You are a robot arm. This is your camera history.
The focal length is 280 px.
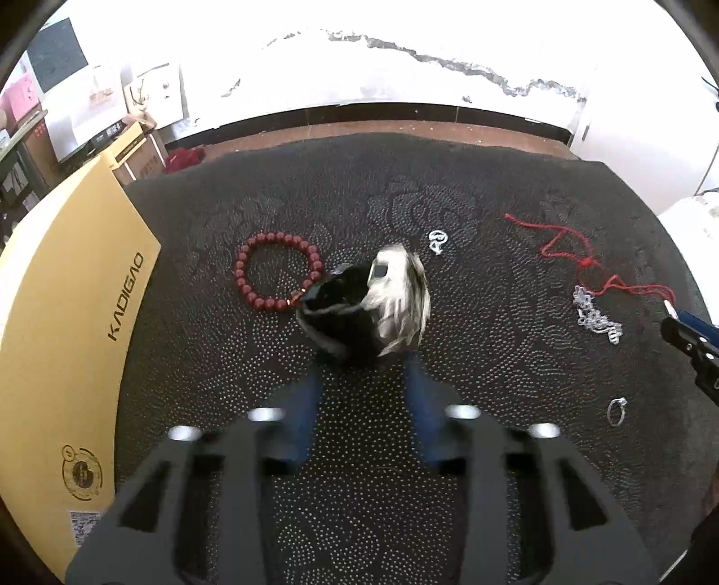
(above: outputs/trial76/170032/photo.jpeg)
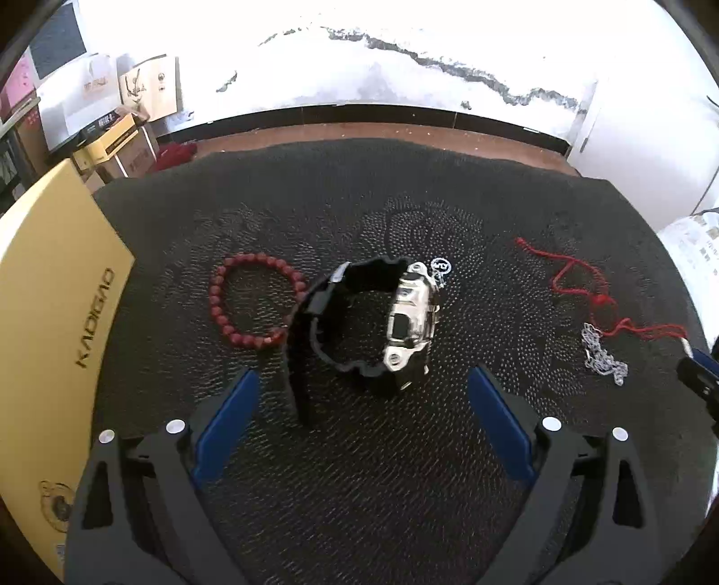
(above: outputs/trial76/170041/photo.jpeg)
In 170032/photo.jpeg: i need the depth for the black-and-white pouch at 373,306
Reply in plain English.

As far as I can tell, the black-and-white pouch at 373,306 is 9.7 centimetres from the camera.

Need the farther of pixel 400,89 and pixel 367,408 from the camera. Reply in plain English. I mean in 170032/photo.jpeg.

Of pixel 400,89 and pixel 367,408, the one with the larger depth is pixel 400,89.

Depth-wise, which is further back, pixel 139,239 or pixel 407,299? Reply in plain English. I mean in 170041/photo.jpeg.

Of pixel 139,239 and pixel 407,299, the more remote from the camera is pixel 139,239.

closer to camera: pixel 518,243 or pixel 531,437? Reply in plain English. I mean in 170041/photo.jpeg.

Comparing pixel 518,243 with pixel 531,437, the nearer to the camera is pixel 531,437.

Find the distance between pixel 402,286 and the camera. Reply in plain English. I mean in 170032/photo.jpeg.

In camera coordinates, pixel 402,286 has a depth of 10.1 centimetres.

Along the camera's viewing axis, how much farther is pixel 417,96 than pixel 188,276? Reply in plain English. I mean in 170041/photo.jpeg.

Depth-wise, pixel 417,96 exceeds pixel 188,276 by 93.6 centimetres.

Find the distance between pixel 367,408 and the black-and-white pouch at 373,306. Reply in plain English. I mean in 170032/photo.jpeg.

The distance of pixel 367,408 from the black-and-white pouch at 373,306 is about 6.6 centimetres.

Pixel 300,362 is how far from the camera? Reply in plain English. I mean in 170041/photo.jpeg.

Pixel 300,362 lies at roughly 13.5 centimetres from the camera.

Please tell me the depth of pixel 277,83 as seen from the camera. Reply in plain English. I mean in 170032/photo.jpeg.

Along the camera's viewing axis, pixel 277,83 is 102.6 centimetres out.

